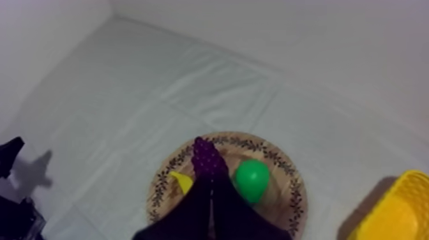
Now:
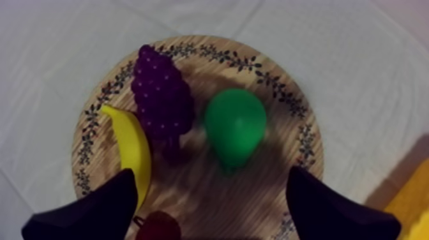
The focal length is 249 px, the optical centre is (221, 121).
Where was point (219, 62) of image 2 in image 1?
[242, 146]
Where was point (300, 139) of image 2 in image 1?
[291, 187]
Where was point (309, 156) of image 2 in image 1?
[298, 196]
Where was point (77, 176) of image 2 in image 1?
[150, 214]
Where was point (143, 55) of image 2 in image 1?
[198, 142]
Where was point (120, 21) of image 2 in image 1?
[178, 120]
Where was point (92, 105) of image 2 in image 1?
[163, 171]
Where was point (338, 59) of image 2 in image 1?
[315, 138]
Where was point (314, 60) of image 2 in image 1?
[299, 141]
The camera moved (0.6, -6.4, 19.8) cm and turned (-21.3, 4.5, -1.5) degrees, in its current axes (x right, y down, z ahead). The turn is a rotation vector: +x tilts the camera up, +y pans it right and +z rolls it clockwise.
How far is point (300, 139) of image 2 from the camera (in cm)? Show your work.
In image 1: (291, 187)
Lens distortion: too large to triangulate
Depth ~ 27.0 cm
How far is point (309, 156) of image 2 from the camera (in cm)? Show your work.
In image 1: (298, 196)
Lens distortion: too large to triangulate
Depth ~ 26.5 cm
